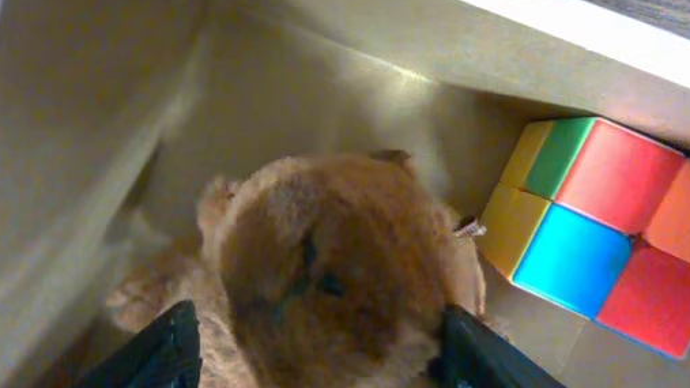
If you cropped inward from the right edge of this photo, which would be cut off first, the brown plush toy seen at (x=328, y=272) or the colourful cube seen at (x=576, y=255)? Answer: the colourful cube
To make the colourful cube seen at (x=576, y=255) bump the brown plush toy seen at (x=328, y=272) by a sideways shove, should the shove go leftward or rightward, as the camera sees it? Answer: leftward
